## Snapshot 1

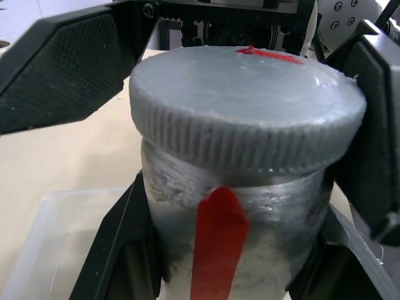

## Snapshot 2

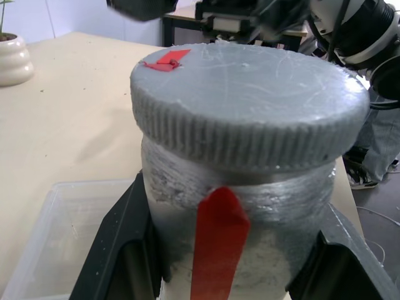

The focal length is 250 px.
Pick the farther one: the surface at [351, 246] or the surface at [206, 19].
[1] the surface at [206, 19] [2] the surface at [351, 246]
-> 1
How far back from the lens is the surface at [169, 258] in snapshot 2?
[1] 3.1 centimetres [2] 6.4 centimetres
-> 2
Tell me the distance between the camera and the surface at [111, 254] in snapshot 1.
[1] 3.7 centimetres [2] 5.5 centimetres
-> 2
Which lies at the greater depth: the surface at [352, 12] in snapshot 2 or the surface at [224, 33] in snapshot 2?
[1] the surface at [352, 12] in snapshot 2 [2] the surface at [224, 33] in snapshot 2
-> 1
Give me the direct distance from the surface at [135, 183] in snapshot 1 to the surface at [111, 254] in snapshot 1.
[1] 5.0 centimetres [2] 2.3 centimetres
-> 2
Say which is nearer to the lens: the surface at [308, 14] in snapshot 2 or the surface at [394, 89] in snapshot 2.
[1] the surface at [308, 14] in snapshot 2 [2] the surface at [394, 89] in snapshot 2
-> 1
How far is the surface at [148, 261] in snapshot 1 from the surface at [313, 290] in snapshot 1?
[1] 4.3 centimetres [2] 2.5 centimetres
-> 1
